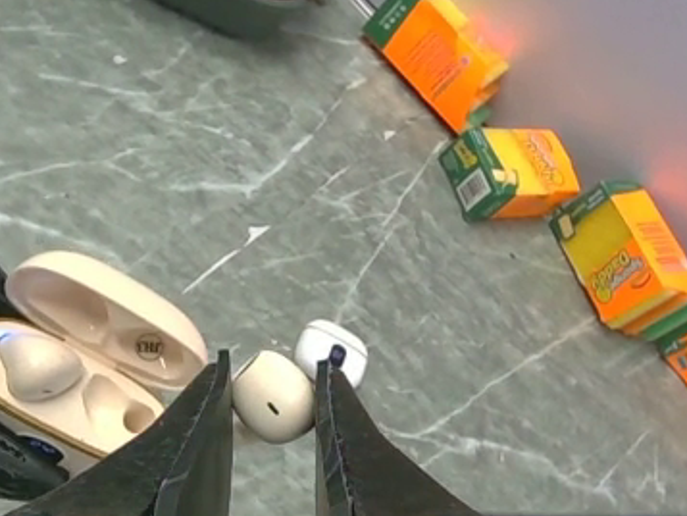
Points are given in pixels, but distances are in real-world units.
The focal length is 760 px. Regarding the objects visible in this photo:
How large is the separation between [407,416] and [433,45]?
359 mm

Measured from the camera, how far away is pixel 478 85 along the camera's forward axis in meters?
0.727

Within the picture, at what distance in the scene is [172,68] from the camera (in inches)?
24.47

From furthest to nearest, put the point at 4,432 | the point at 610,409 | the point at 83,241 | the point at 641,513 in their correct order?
the point at 610,409 > the point at 641,513 > the point at 83,241 > the point at 4,432

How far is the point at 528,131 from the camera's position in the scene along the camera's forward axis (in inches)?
29.28

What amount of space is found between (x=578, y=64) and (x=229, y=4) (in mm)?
337

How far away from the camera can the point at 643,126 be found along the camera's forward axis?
73.3 cm

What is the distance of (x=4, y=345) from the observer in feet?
0.547

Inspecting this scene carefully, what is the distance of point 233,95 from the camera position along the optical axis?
64.1 cm

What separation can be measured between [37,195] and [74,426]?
0.375m

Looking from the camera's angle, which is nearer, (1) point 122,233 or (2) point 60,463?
(2) point 60,463

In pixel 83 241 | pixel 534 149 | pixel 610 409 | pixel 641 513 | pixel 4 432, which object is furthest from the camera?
pixel 534 149

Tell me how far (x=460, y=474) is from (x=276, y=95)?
1.158ft

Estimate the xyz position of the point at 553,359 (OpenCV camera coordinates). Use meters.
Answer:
(0.185, 0.090, 0.681)

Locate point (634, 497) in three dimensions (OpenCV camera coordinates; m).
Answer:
(0.247, 0.205, 0.650)

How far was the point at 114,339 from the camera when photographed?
0.607 ft

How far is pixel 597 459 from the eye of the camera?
0.650m

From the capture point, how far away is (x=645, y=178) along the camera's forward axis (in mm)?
757

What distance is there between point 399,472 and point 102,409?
0.356 ft

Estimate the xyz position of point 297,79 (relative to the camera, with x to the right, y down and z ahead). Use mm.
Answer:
(-43, -160, 691)

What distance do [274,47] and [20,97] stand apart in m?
0.245

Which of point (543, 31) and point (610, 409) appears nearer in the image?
point (610, 409)

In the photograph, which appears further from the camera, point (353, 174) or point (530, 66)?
point (530, 66)
